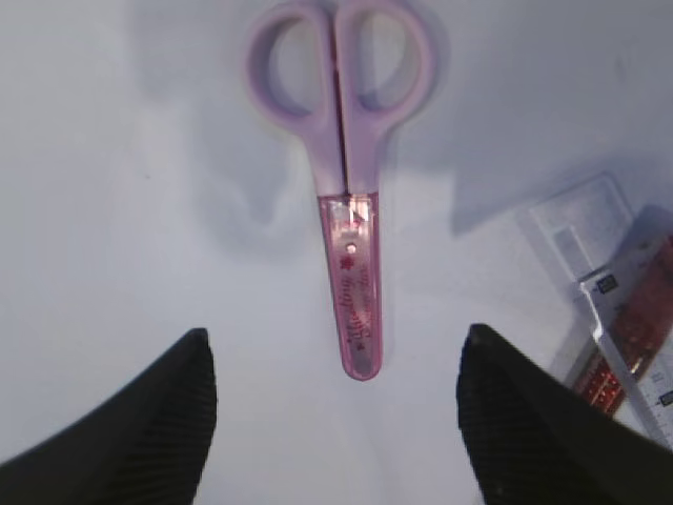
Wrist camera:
Suppose someone rolled the red glue pen at pixel (604, 386) directly at the scissors at pixel (344, 169). Would it head toward the right or left of the photo? left
If the ruler at pixel (610, 289) started tipping sideways toward the scissors at pixel (344, 169), which side of the ruler at pixel (610, 289), right or left as the camera sees it, would need a brace? left
Which side edge of the image, left or right, would the red glue pen at pixel (604, 386) reach if pushed sideways along the longest route out? left
